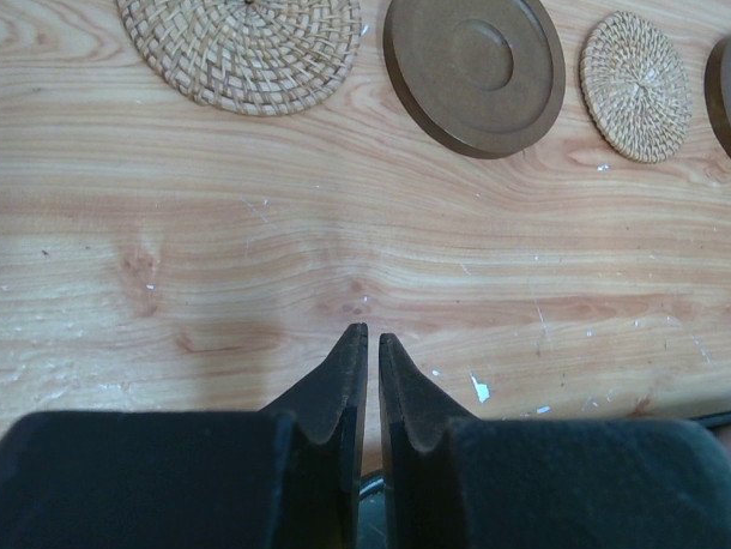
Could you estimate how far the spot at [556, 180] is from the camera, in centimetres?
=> 27.0 centimetres
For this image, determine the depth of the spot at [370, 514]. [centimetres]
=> 20.8 centimetres
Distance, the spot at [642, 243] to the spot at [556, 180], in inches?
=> 3.0 inches
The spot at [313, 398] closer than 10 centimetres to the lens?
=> yes
